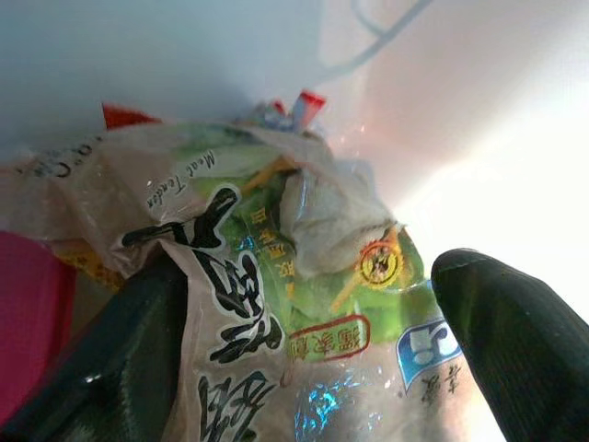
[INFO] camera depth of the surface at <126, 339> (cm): 6.3
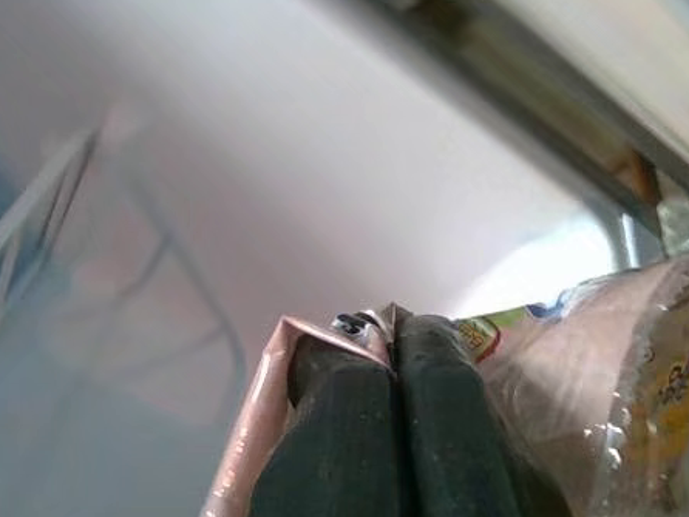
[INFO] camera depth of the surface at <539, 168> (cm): 22.1
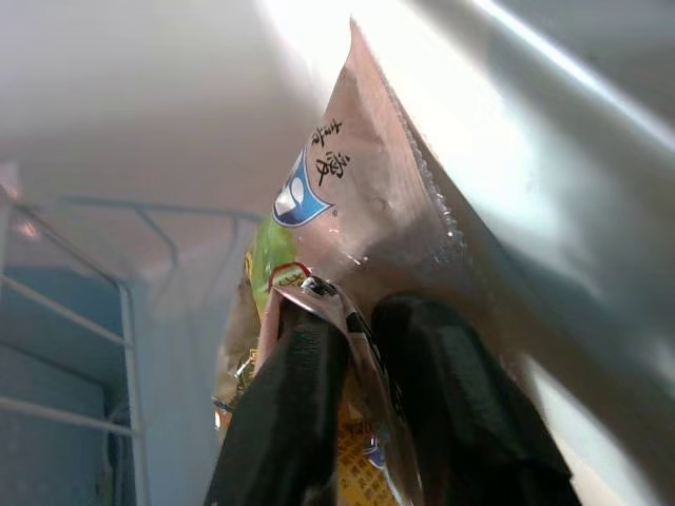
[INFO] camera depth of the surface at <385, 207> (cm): 10.5
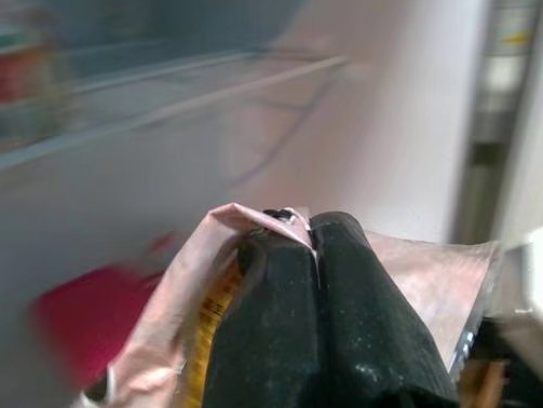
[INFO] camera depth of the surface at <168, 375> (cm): 9.3
